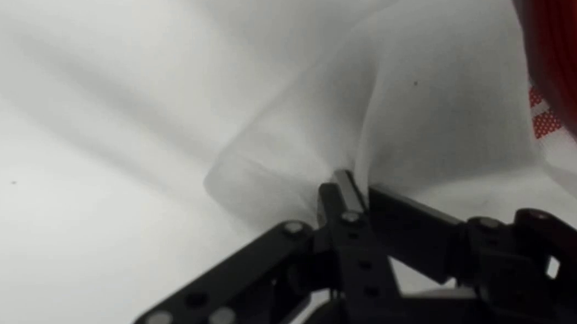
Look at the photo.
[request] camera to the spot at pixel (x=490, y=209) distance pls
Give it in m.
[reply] 0.176 m
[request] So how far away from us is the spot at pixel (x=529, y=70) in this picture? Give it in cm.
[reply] 17.4 cm
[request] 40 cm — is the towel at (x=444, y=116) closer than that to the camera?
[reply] Yep
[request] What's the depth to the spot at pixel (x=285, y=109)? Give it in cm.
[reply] 17.3 cm
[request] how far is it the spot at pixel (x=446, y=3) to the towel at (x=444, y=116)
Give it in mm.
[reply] 44 mm
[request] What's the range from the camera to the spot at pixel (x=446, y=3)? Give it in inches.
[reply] 6.2 in
